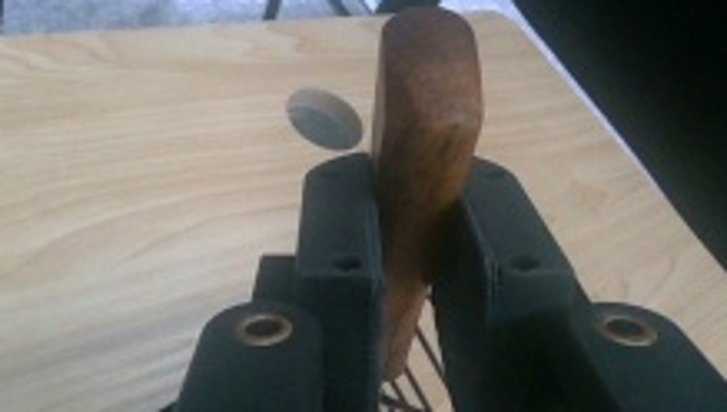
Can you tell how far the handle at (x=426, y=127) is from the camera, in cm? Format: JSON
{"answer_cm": 8.4}
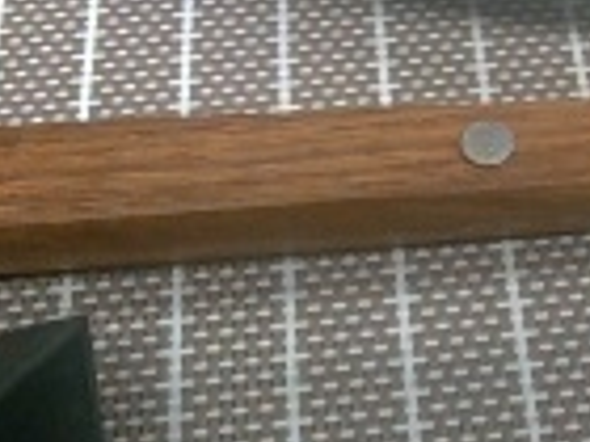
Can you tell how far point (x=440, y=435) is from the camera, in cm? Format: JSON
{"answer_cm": 9.5}
